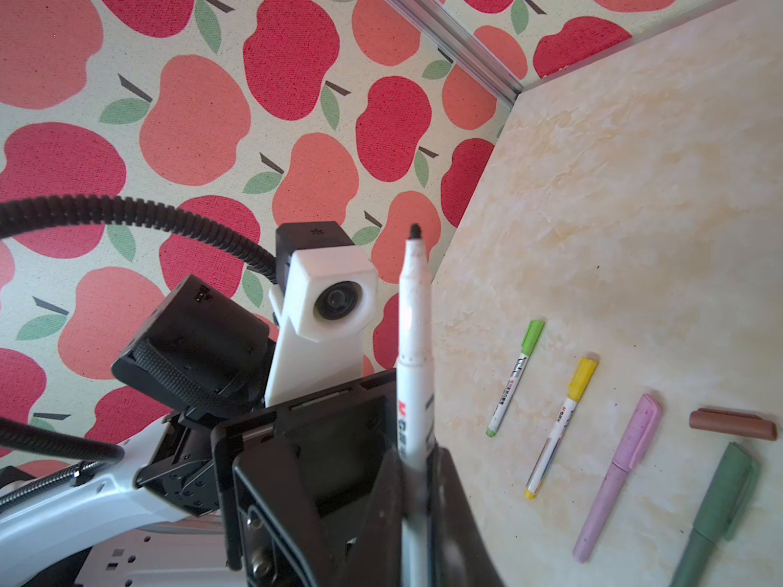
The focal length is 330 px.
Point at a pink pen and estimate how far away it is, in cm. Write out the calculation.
Pixel: (640, 431)
Opposite edges: (577, 561), (655, 400)
Size in pixels = sqrt((655 - 577)**2 + (561 - 400)**2) = 179 px
Physical size ~ 13.6 cm
Distance from the camera = focal length * physical size / size in pixels = 330 * 13.6 / 179 = 25.1 cm
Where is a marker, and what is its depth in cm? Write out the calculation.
Pixel: (536, 327)
Opposite edges: (488, 435), (538, 320)
Size in pixels = sqrt((538 - 488)**2 + (435 - 320)**2) = 125 px
Physical size ~ 14.0 cm
Distance from the camera = focal length * physical size / size in pixels = 330 * 14.0 / 125 = 37.0 cm
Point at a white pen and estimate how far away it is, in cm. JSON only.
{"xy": [415, 353], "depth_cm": 8.1}
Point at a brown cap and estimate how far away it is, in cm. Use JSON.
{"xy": [715, 420], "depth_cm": 22.4}
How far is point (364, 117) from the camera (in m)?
0.620
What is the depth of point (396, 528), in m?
0.066
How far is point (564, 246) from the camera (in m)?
0.406
